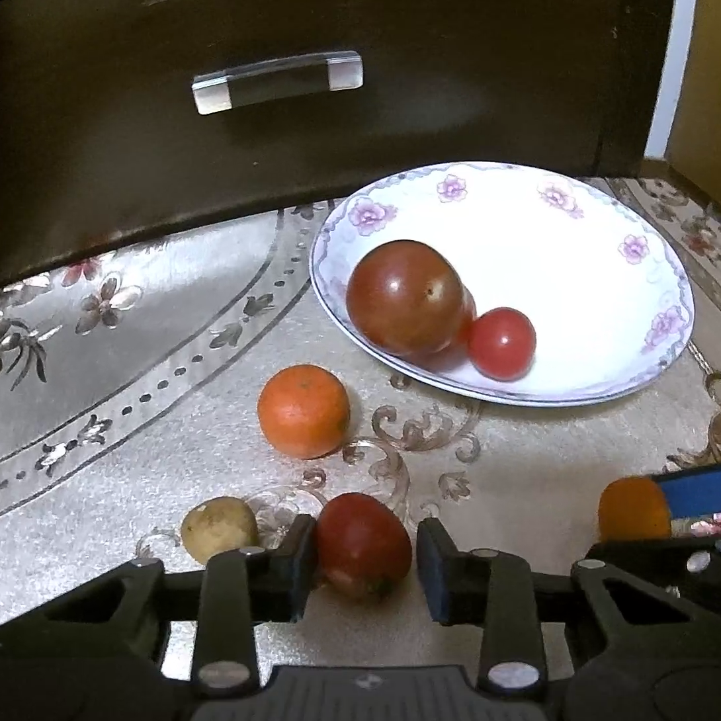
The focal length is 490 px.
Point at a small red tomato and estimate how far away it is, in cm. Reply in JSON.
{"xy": [504, 335], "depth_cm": 17.9}
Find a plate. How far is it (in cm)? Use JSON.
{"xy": [537, 243], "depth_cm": 25.1}
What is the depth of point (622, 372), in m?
0.182
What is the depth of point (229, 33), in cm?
19.3
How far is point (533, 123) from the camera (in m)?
0.272
